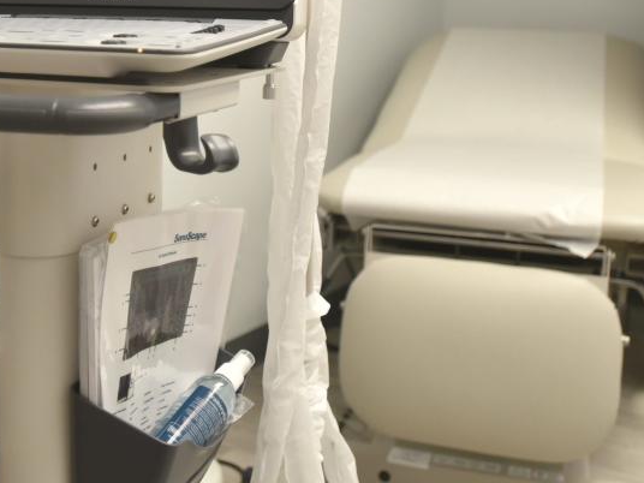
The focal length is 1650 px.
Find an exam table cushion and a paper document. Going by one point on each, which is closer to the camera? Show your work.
Exam table cushion: at (483, 357), depth ≈ 277.6 cm
Paper document: at (154, 308), depth ≈ 178.2 cm
Compare the depths: 178.2 < 277.6
Closer: paper document
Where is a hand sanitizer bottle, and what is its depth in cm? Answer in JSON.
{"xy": [207, 404], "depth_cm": 180.6}
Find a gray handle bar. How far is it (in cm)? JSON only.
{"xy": [16, 114], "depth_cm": 148.4}
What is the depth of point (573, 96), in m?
3.759
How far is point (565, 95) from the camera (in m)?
3.768
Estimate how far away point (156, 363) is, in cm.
179.7
